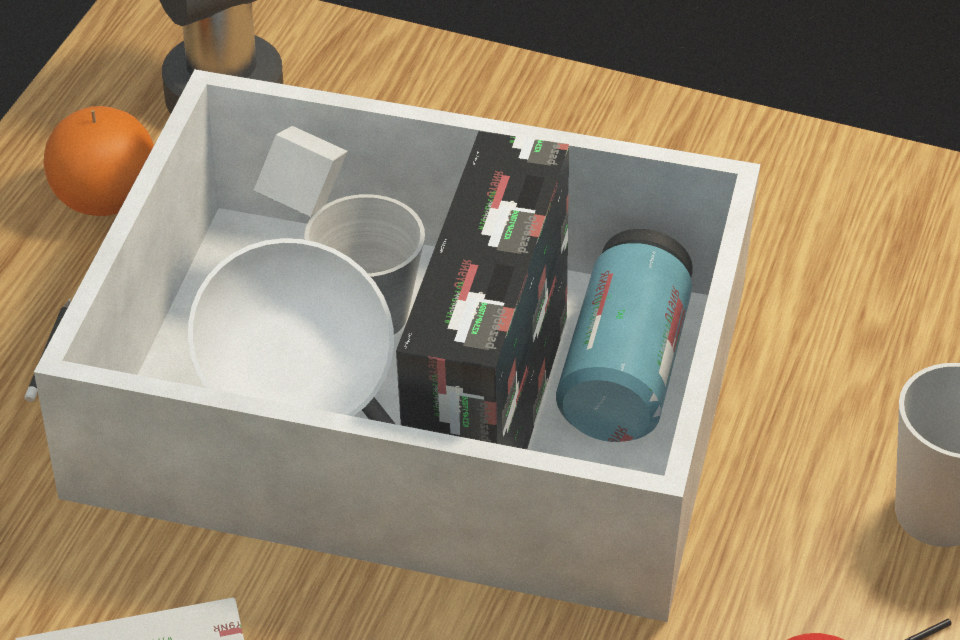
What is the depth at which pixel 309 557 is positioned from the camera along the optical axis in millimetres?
1392

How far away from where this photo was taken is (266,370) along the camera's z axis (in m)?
1.42

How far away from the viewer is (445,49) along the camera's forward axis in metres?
1.75

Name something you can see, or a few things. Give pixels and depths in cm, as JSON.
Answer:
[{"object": "jar", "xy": [626, 337], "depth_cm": 143.0}, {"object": "bowl", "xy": [292, 327], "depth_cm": 143.7}]

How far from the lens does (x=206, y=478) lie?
1.37 metres

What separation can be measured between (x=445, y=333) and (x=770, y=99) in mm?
1869

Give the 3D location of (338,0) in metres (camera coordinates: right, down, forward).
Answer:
(-0.209, -0.471, 3.242)

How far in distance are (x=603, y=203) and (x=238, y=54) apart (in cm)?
31.9

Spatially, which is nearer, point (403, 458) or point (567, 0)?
point (403, 458)

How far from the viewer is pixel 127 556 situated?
1.39m

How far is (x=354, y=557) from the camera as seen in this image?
1.39 m

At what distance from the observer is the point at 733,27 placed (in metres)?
3.21

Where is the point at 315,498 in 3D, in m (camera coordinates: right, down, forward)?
(-0.102, 0.110, 1.358)

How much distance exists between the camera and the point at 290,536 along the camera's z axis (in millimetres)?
1391

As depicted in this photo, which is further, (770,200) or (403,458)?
(770,200)

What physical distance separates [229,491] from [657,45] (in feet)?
6.29

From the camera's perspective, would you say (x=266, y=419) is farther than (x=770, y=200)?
No

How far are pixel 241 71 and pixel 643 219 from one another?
13.61 inches
